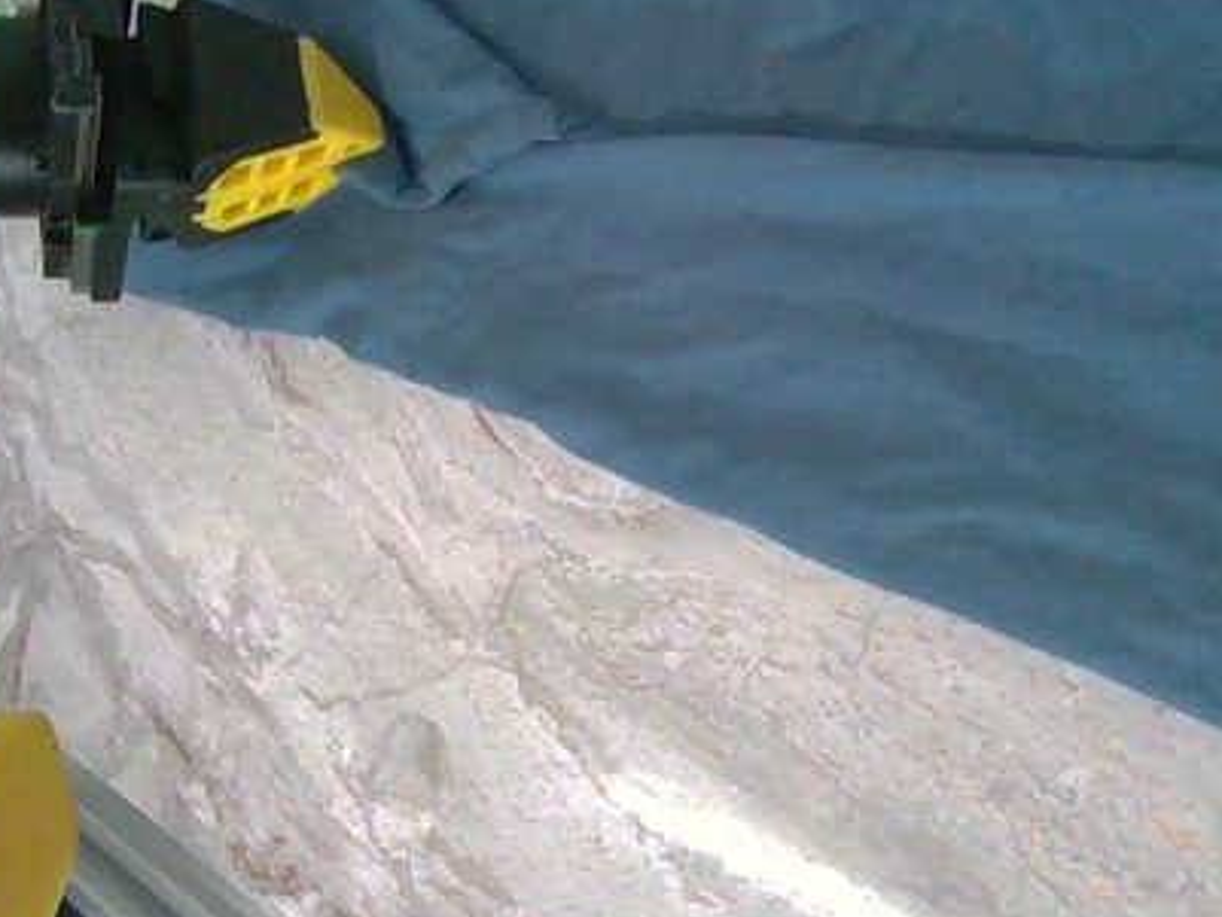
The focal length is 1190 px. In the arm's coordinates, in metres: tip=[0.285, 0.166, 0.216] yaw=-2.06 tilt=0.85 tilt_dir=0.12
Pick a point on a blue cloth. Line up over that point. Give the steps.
Blue cloth: at (982, 53)
Where the gripper would land: (1162, 636)
Offset right in the image ≈ -0.026 m
Offset up in the image ≈ 0.140 m
Image right, in the arm's axes = (cos(yaw), sin(yaw)) = (cos(-2.06), sin(-2.06)) = (-0.470, -0.883)
Image up, in the arm's axes = (-sin(yaw), cos(yaw)) = (0.883, -0.470)
Move = offset right × image right + offset up × image up = -0.026 × (-0.470, -0.883) + 0.140 × (0.883, -0.470) = (0.136, -0.043) m
Goal = tip + move = (0.285, 0.166) + (0.136, -0.043) = (0.421, 0.123) m
Distance to move = √(0.136² + (-0.043)²) = 0.143 m
Lined up before the move (within 0.02 m)? 0.143 ≥ 0.02, so no
